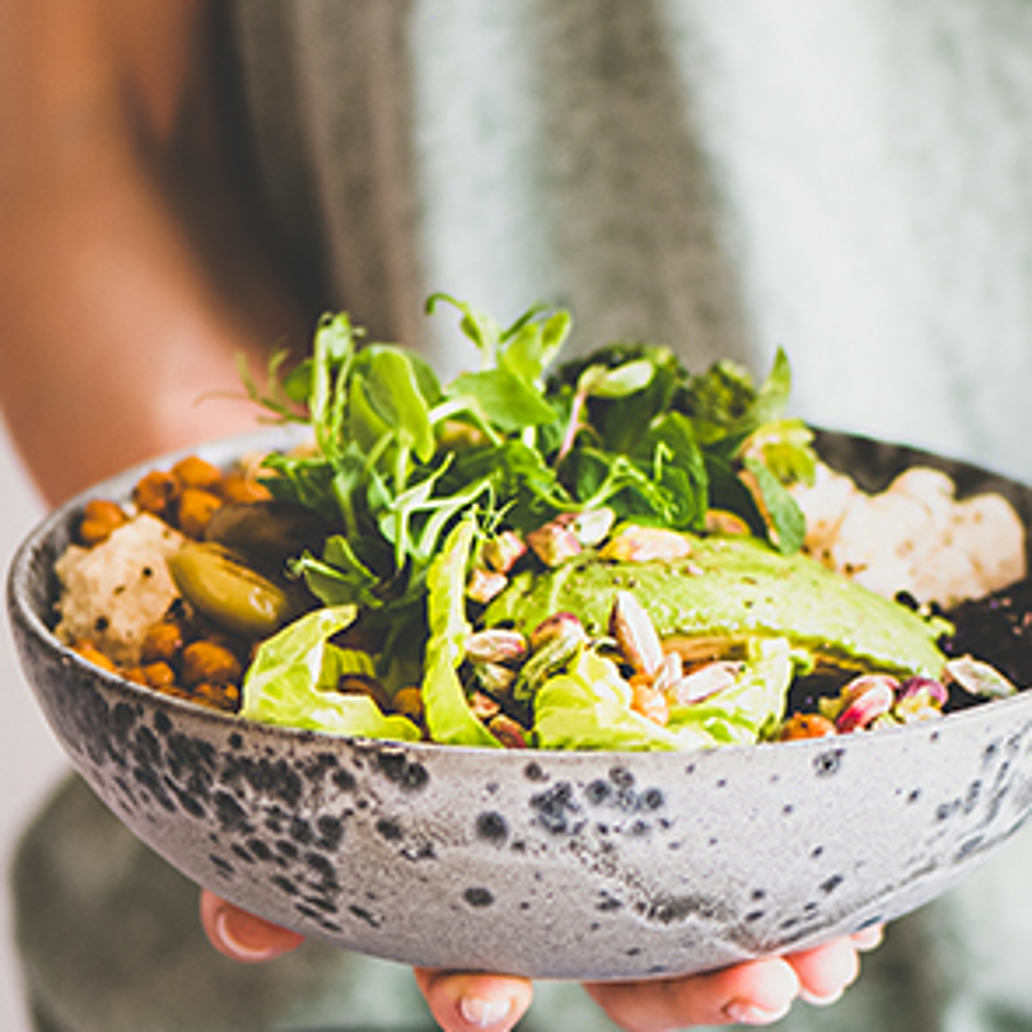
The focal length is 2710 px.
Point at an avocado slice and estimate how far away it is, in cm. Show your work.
Location: (736, 603)
Edge pixels: (519, 578), (942, 631)
Size in pixels = √((942 − 519)² + (631 − 578)²) = 426 px
True size ≈ 8.5 cm
Depth = focal length × true size / size in pixels = 2710 × 8.5 / 426 = 54.1 cm
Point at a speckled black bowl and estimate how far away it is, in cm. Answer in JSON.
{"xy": [585, 813], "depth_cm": 48.1}
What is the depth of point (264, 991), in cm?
73.8
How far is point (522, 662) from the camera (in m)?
0.52
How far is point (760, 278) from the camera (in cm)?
71.9
